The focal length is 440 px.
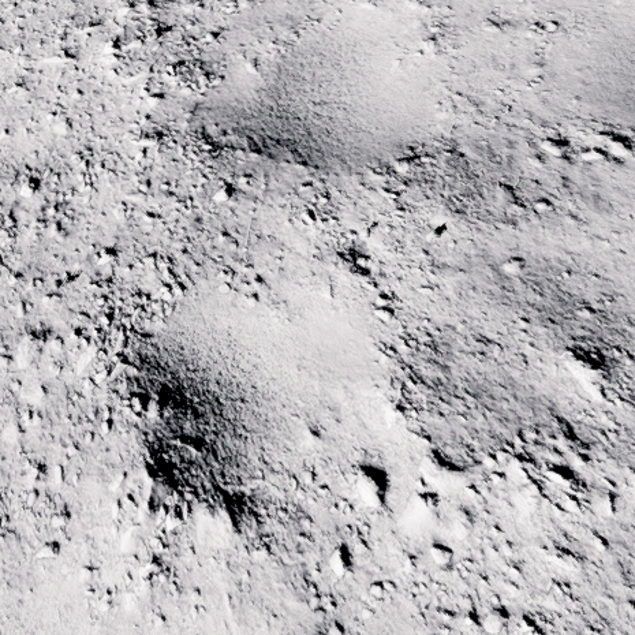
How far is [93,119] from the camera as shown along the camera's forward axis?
210 centimetres

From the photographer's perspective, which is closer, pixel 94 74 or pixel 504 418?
pixel 504 418

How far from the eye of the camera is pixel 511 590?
1075mm

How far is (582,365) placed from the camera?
1210mm

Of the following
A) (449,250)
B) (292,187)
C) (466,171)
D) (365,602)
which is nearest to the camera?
(365,602)

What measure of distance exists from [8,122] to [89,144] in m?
0.56

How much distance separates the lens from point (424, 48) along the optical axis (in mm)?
1792

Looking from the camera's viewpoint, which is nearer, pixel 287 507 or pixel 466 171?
pixel 287 507

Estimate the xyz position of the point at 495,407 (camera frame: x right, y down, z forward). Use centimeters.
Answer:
(51, 25, 123)

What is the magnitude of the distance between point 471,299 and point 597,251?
0.42 meters

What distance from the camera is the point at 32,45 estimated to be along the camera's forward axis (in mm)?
2463

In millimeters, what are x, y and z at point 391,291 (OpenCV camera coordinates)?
(247, -89, 1428)

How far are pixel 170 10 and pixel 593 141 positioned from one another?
7.24 ft

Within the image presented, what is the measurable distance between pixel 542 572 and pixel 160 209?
5.74 ft

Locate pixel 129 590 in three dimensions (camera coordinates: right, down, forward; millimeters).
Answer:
(-517, 752, 1288)

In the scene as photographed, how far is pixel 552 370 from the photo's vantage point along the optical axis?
122 centimetres

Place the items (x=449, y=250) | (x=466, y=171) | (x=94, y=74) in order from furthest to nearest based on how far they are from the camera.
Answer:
(x=94, y=74) > (x=466, y=171) > (x=449, y=250)

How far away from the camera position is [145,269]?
5.57ft

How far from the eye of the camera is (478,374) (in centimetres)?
127

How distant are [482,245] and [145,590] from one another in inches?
56.2

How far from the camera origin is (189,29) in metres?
2.20

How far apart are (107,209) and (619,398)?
1958 millimetres

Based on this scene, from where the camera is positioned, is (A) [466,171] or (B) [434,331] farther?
(A) [466,171]
